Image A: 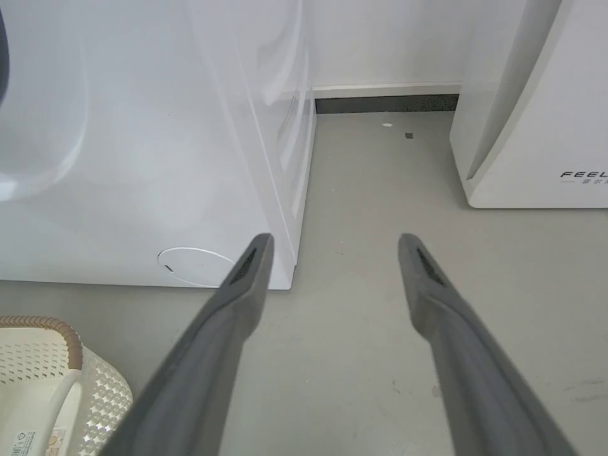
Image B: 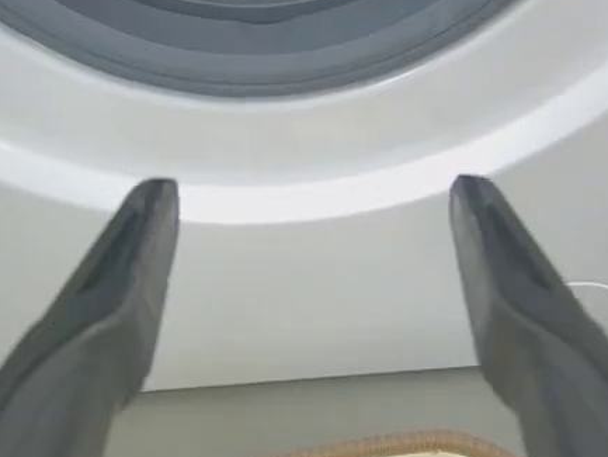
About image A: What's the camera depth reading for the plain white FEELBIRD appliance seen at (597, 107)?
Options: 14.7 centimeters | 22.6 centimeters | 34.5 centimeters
34.5 centimeters

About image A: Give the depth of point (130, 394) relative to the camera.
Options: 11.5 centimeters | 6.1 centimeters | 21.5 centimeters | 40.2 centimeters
40.2 centimeters

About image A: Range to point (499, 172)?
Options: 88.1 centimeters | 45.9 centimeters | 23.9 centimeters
45.9 centimeters

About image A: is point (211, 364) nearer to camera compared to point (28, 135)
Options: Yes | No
Yes

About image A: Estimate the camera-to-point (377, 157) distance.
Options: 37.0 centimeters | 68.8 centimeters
68.8 centimeters

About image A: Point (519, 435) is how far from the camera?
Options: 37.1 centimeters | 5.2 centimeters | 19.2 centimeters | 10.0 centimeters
5.2 centimeters

